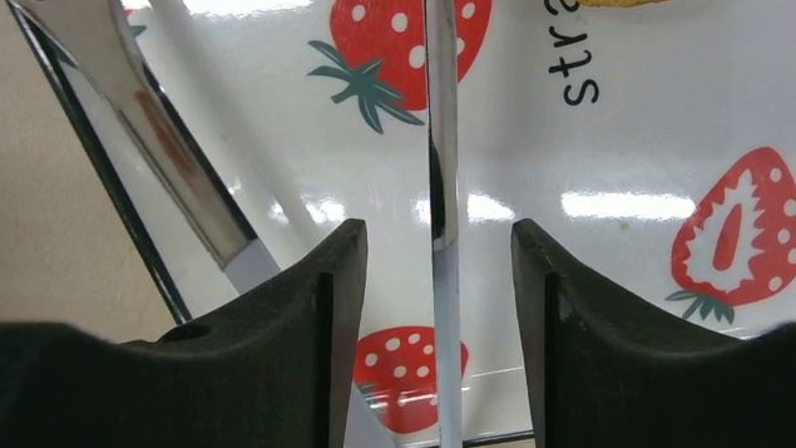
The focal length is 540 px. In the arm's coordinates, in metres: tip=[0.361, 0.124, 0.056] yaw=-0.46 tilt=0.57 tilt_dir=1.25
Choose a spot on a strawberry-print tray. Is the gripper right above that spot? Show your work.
Strawberry-print tray: pixel (713, 129)
Spot straight below the gripper: (451, 178)
Error right in the image ≈ 0.085 m
Error up in the image ≈ 0.019 m
Image right, in the arm's axes = (cos(yaw), sin(yaw)) = (cos(-0.46), sin(-0.46)) = (0.896, -0.444)
Image up, in the arm's axes = (-sin(yaw), cos(yaw)) = (0.444, 0.896)
Move = error right × image right + error up × image up = 0.085 × (0.896, -0.444) + 0.019 × (0.444, 0.896) = (0.085, -0.021) m
Target = tip + move = (0.361, 0.124) + (0.085, -0.021) = (0.446, 0.103) m
Distance to move = √(0.085² + (-0.021)²) = 0.088 m
Lined up (within 0.02 m)? 0.088 ≥ 0.02, so no
